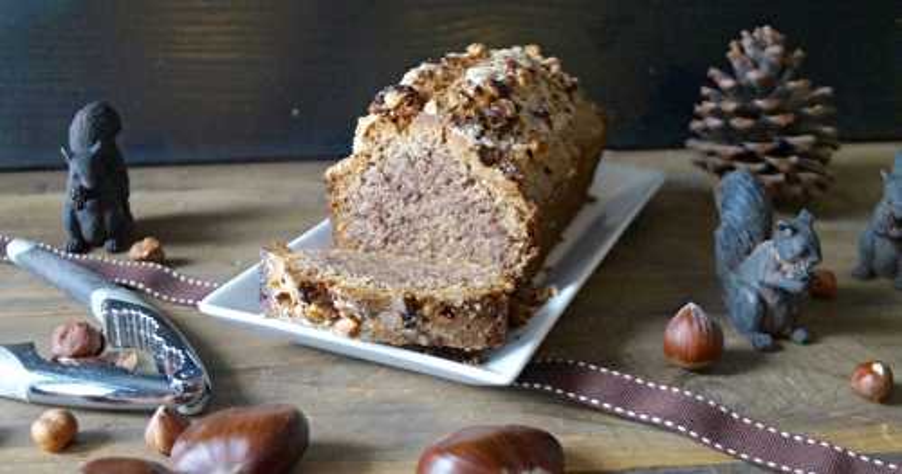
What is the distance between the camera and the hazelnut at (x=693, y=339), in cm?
The depth is 64.5 cm.
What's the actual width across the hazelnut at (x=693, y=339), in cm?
About 2.2 cm, judging by the image.
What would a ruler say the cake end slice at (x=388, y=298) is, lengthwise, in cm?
Around 9.1 cm, longest side.
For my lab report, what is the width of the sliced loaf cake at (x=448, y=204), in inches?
3.6 in wide.
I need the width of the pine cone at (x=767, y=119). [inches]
It's about 2.8 in across.
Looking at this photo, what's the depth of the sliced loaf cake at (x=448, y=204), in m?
0.686 m or so.
